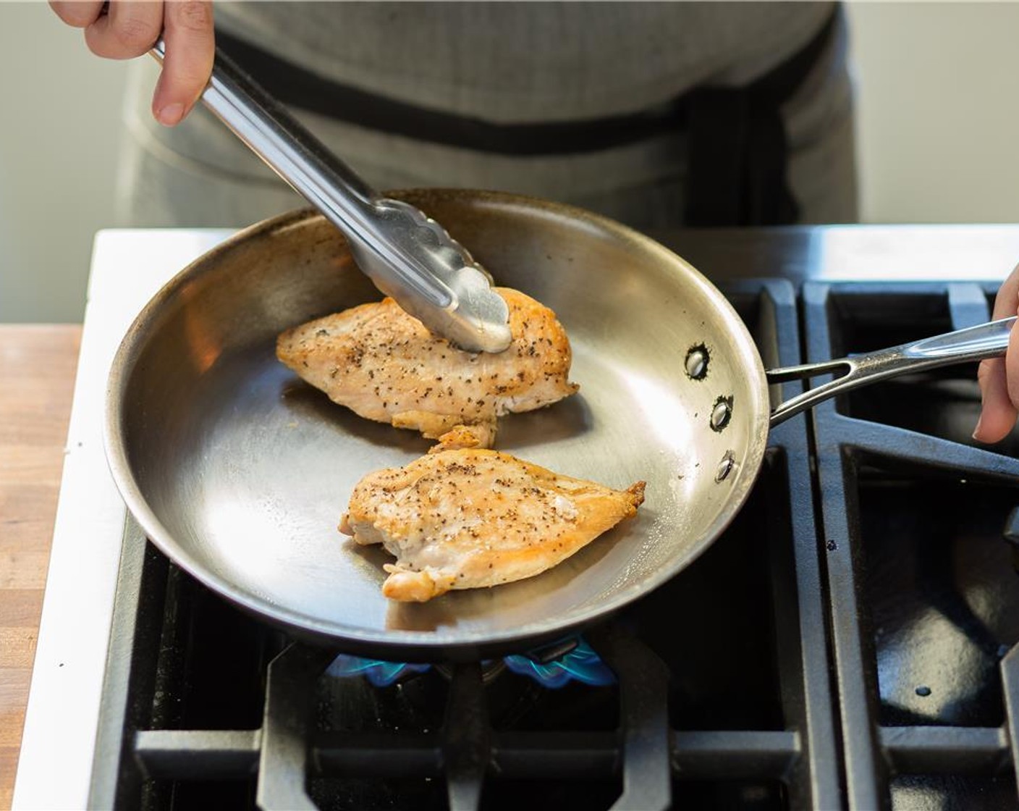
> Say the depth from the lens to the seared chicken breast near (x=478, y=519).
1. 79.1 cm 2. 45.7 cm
1. 79.1 cm
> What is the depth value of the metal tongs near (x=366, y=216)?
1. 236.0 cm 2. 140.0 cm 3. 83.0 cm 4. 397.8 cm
3. 83.0 cm
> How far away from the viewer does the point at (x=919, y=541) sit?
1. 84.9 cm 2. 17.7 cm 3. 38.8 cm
1. 84.9 cm
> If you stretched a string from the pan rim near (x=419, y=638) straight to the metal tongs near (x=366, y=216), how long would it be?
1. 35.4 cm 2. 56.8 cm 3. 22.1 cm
3. 22.1 cm
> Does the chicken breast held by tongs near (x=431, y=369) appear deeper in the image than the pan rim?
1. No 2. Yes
2. Yes
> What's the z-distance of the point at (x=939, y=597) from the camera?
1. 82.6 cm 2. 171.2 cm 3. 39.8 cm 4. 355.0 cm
1. 82.6 cm
